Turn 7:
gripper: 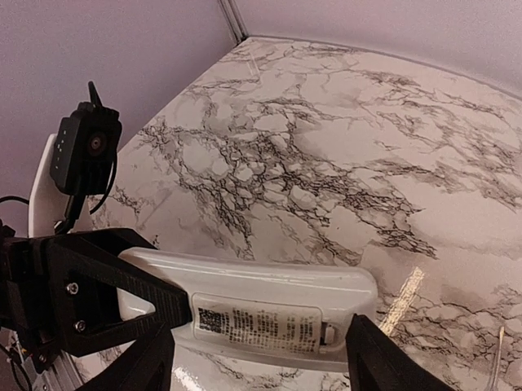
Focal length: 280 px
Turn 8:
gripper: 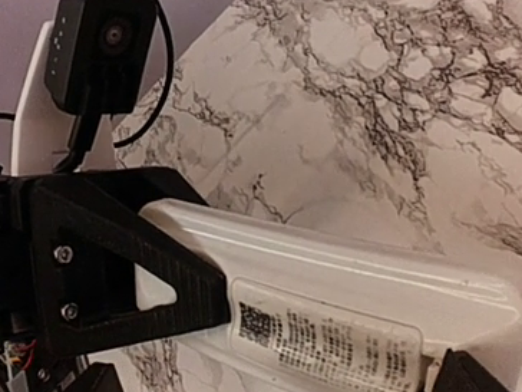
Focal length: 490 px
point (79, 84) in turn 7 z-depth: 17.9 in.
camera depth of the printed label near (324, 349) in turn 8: 4.8 in.
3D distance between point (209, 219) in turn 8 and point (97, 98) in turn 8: 2.9 in.
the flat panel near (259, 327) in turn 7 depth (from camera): 4.2 in.
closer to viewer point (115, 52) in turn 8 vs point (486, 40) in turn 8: Point (115, 52) in turn 8.
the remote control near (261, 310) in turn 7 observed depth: 4.2 in.
